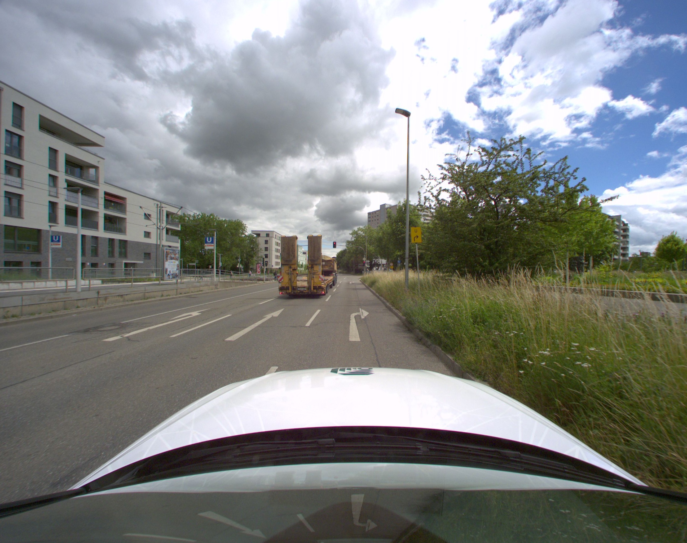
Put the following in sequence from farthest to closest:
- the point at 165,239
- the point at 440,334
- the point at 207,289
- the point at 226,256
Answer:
the point at 226,256 → the point at 165,239 → the point at 207,289 → the point at 440,334

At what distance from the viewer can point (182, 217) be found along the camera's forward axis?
73267 mm

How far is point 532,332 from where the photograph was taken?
9.20ft

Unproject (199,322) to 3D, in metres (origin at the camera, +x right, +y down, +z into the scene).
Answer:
(-4.54, 1.58, 7.83)

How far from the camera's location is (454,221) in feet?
39.1

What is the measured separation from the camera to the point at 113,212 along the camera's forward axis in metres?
35.2

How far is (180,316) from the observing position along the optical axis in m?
9.06

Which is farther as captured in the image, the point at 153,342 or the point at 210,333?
the point at 210,333

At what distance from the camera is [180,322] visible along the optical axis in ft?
25.7

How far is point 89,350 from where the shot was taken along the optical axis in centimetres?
518

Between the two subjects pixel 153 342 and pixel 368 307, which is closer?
pixel 153 342

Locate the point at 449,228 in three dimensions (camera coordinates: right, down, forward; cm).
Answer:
(414, -167, 1056)

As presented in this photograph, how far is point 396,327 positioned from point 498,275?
19.4ft

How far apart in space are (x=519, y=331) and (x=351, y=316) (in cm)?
608

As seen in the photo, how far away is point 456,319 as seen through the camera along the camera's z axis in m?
4.52

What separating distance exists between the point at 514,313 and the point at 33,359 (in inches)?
327

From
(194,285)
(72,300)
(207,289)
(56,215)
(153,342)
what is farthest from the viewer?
(56,215)

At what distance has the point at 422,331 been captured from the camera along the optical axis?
18.7 feet

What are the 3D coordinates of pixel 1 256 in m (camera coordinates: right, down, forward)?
(-32.23, -1.27, 23.90)

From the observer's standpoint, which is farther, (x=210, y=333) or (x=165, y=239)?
(x=165, y=239)

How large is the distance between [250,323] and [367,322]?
11.5 feet

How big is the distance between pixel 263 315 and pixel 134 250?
4182cm

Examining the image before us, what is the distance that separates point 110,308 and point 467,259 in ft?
49.3
